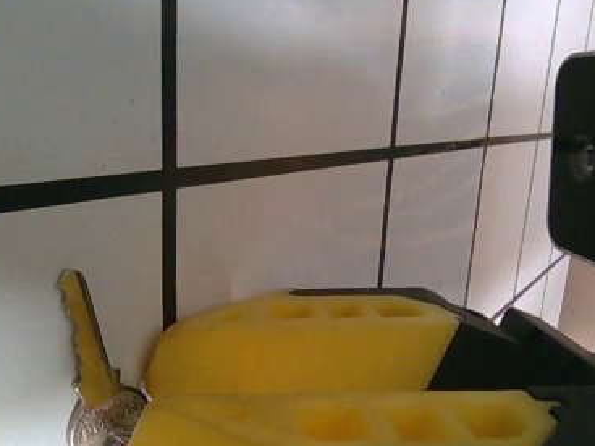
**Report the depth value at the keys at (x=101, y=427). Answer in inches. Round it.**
It's 5 in away.

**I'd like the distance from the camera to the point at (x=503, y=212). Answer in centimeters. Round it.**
The depth is 34 cm.

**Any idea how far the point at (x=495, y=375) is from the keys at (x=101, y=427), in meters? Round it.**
roughly 0.08 m

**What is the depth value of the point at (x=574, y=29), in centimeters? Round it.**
Looks like 40 cm.

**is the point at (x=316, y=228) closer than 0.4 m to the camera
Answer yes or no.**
yes

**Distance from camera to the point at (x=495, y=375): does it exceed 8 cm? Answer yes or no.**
yes

